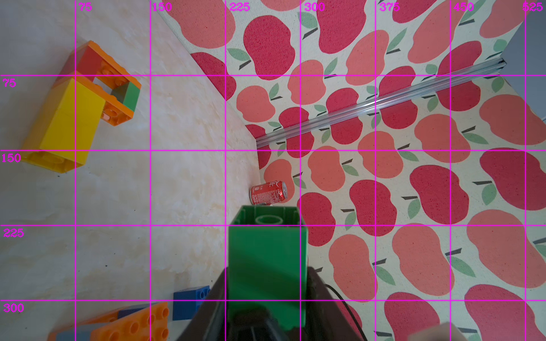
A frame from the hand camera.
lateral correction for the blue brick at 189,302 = 10.8 cm to the left.
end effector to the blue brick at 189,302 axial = 9.1 cm.
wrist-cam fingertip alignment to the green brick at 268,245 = 0.1 cm to the left; 2.7 cm up.
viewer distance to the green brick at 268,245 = 7.6 cm.
